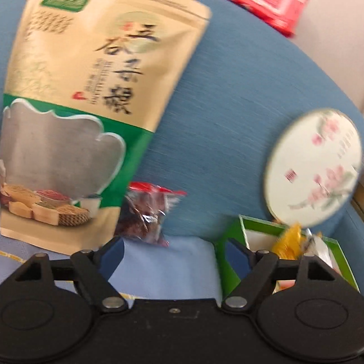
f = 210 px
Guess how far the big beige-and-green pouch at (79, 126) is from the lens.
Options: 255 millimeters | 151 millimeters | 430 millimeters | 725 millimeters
151 millimeters
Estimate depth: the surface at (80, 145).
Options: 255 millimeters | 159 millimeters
159 millimeters
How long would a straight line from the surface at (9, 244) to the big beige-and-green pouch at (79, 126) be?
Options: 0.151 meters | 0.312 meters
0.151 meters
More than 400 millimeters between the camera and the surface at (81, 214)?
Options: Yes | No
No
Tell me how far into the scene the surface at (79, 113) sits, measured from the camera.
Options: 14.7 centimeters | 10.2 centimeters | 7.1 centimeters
14.7 centimeters
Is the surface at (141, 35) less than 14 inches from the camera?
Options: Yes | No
Yes
